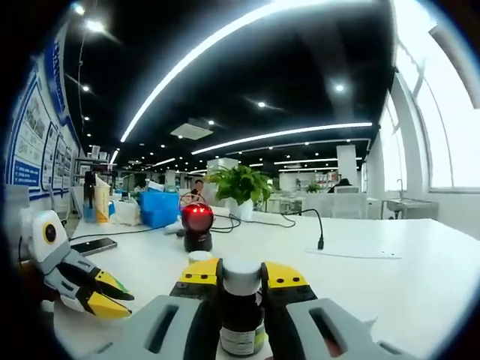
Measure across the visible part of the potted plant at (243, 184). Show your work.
True size ≈ 25.7 cm
Edge pixels: (225, 201), (258, 171)
Size in pixels = √((258 - 225)² + (201 - 171)²) = 45 px
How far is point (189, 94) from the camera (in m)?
2.696
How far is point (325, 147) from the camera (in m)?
4.836
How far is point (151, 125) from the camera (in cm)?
373.8
